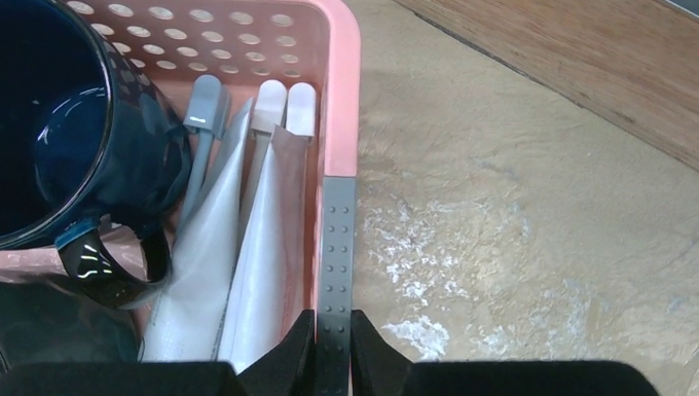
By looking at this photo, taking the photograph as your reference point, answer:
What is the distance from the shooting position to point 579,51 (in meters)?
0.230

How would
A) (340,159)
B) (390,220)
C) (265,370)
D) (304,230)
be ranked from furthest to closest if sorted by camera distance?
(390,220) → (304,230) → (340,159) → (265,370)

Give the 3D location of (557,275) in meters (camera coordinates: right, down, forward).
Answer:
(0.107, 0.040, 0.231)

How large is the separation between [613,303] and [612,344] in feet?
0.067

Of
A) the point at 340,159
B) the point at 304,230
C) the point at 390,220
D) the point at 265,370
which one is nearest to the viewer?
the point at 265,370

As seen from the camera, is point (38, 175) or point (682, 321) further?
point (682, 321)

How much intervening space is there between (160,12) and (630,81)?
0.224 meters

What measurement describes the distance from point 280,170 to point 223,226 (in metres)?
0.033

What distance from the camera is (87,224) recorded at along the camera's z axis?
0.144m

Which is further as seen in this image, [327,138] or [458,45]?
[458,45]

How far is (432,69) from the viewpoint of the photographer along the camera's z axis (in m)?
0.239

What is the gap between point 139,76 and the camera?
16.6cm

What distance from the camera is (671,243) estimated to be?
23.5cm

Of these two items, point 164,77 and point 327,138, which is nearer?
point 327,138

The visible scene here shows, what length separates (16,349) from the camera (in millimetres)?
133

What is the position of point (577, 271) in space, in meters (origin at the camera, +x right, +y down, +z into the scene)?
(0.118, 0.038, 0.231)

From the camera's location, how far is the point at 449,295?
0.227 metres

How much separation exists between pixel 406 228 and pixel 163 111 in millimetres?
127

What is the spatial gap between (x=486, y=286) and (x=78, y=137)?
0.701ft

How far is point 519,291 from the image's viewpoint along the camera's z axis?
0.229m

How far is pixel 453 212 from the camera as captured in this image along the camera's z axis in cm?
23.2

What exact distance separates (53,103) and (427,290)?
199mm

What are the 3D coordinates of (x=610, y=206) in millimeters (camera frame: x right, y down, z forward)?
(137, 4, 235)
